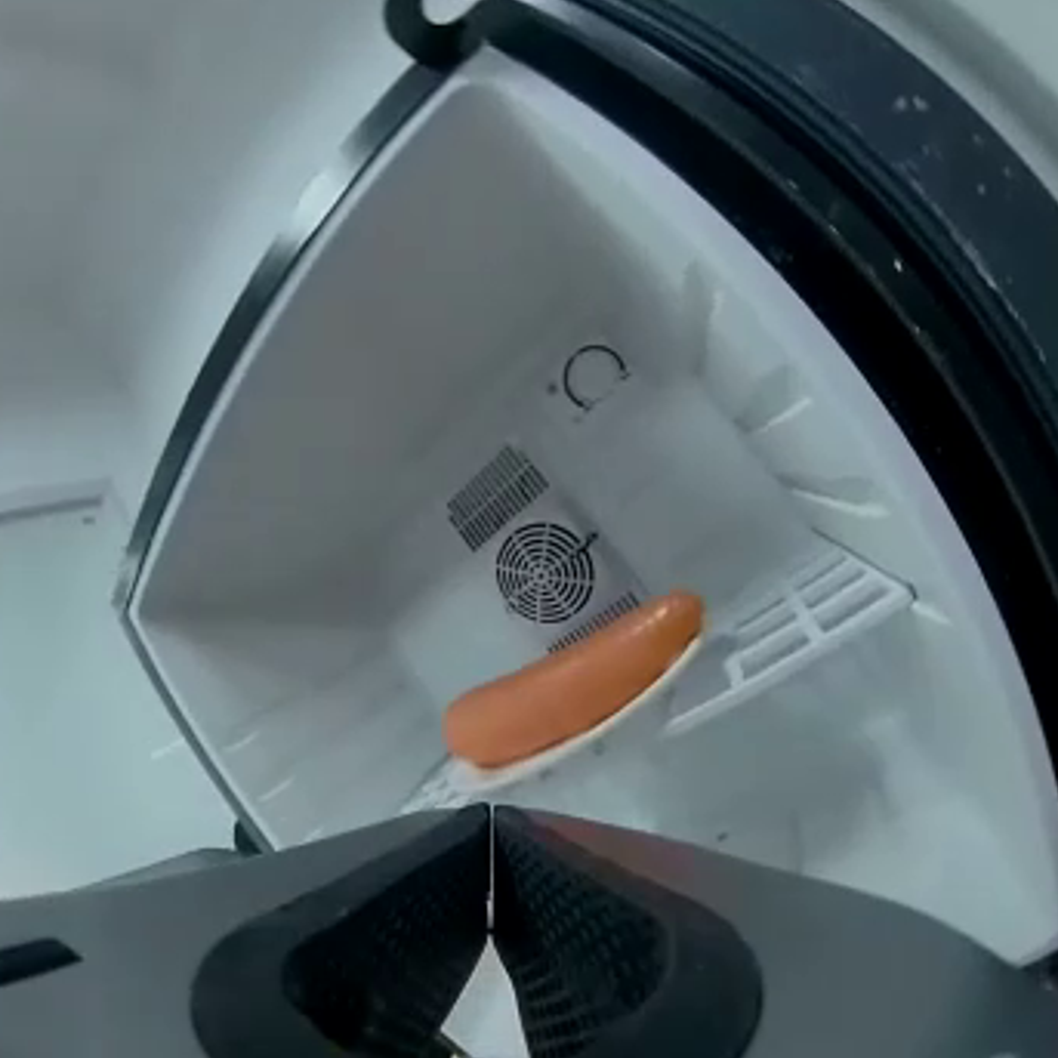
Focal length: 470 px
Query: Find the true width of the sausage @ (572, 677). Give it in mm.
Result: about 40 millimetres
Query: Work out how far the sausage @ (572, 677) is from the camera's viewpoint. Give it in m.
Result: about 0.219 metres
